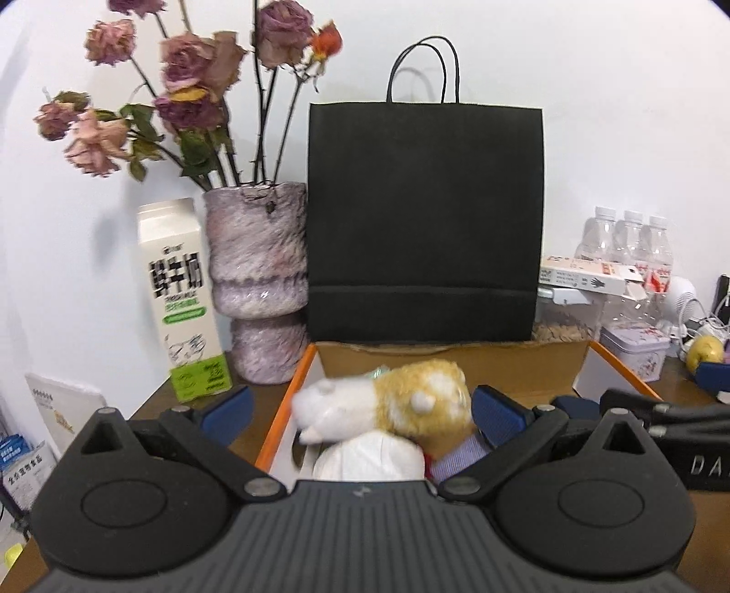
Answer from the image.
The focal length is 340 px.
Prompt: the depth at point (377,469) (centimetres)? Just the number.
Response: 22.1

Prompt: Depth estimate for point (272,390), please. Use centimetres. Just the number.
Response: 40.2

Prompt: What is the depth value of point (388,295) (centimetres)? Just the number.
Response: 36.5

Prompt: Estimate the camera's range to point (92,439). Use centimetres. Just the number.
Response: 6.5

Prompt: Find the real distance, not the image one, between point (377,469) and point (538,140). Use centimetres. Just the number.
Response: 34.0

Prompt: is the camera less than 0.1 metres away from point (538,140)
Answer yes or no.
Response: no

